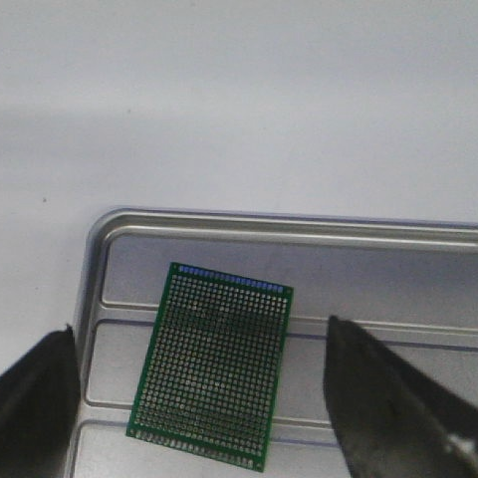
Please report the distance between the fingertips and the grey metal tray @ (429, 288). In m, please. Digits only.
0.156

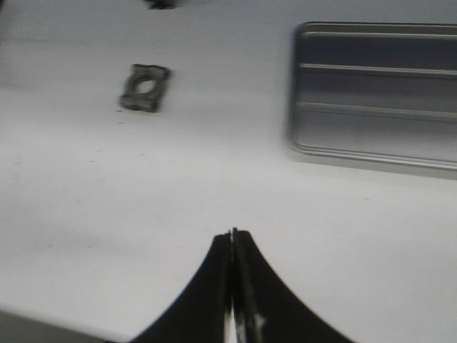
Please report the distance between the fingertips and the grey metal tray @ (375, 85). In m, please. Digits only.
0.278

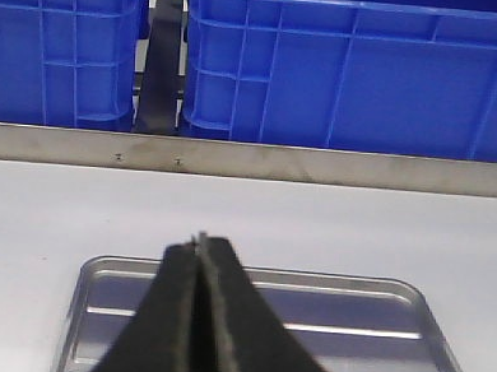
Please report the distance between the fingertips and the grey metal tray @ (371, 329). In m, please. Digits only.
0.334

